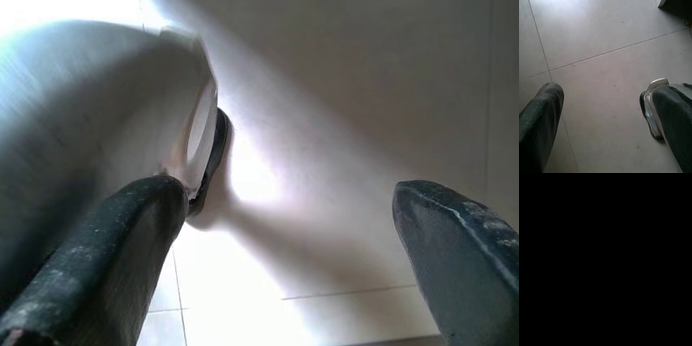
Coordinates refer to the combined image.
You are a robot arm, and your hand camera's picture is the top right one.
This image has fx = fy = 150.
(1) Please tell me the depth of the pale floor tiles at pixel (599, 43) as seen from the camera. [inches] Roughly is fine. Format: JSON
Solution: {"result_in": 24}
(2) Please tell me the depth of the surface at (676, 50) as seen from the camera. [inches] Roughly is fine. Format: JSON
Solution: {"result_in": 23}
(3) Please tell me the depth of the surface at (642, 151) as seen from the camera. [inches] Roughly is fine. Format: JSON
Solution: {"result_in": 24}
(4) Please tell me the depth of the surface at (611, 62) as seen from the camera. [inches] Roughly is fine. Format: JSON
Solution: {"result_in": 24}
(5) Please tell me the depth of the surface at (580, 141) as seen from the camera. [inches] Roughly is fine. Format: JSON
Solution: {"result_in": 26}
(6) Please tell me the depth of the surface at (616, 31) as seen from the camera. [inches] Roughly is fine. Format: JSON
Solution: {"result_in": 24}
